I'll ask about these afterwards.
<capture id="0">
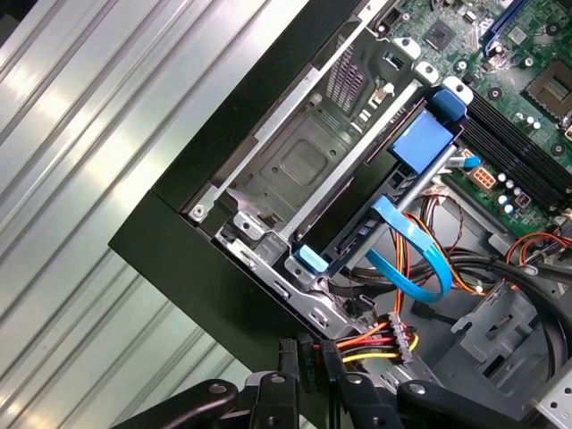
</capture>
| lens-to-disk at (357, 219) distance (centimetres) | 18.7 |
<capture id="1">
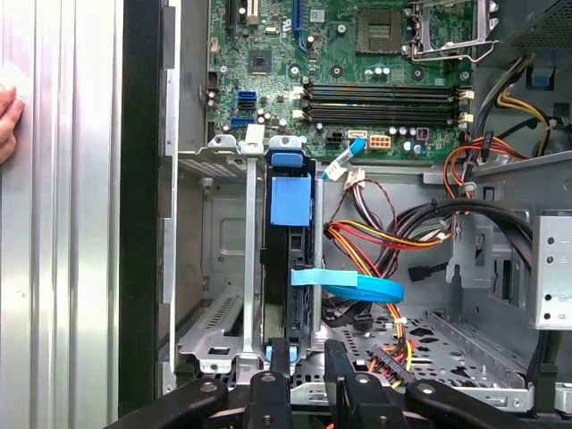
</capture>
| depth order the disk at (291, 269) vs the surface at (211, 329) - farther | surface at (211, 329) |
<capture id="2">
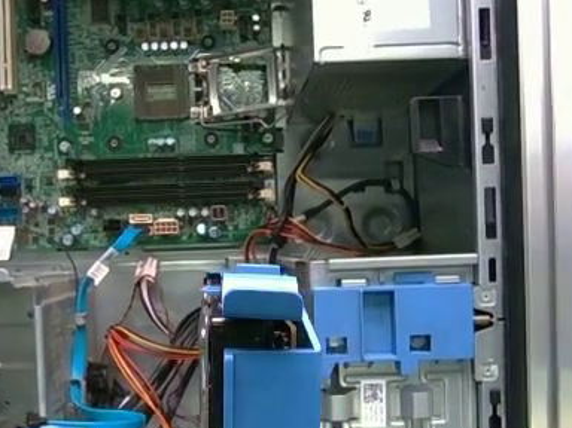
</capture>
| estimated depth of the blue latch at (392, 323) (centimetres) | 30.8 |
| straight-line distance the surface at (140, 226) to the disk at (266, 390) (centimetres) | 34.5 |
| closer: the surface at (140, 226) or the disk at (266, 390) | disk at (266, 390) |
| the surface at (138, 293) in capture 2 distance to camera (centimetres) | 45.1 |
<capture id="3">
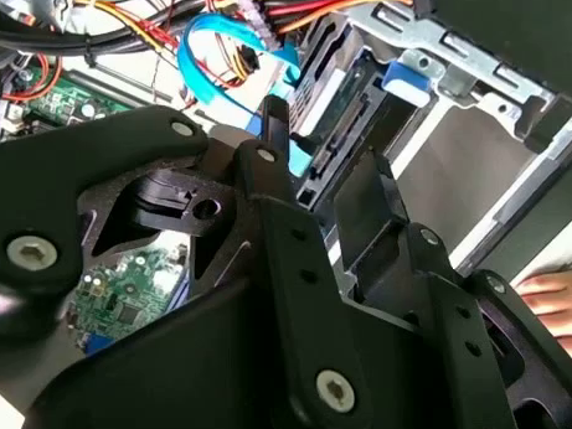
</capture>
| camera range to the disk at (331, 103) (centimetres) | 18.5 |
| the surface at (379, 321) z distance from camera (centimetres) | 9.3 |
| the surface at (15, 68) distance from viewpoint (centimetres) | 28.9 |
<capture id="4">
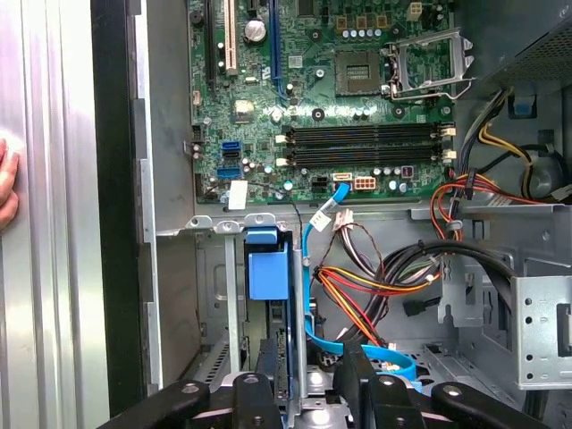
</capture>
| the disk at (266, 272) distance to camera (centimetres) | 19.5 |
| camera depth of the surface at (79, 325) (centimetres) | 36.4 |
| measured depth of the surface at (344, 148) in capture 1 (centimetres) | 33.2 |
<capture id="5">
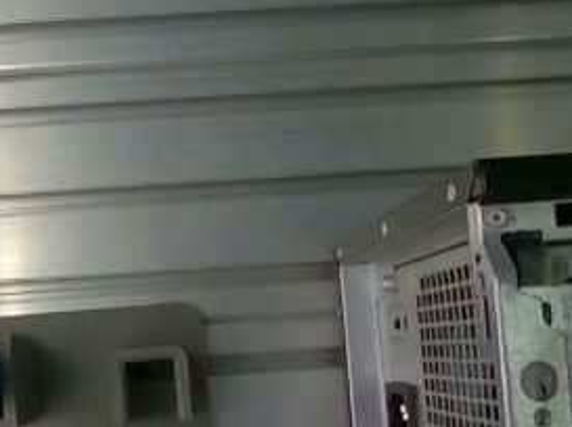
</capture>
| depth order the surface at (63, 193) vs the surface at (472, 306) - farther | surface at (63, 193) |
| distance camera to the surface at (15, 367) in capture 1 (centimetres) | 35.9 |
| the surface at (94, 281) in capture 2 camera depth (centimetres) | 39.3 |
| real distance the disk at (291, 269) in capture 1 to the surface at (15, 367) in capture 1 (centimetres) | 34.7 |
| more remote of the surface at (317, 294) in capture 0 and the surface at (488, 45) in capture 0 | surface at (488, 45) in capture 0 |
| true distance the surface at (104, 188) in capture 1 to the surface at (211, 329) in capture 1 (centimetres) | 20.6 |
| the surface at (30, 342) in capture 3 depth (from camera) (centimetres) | 6.8 |
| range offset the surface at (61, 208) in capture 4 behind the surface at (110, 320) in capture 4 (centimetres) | 18.1 |
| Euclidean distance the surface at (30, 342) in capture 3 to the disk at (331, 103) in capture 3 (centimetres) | 14.1 |
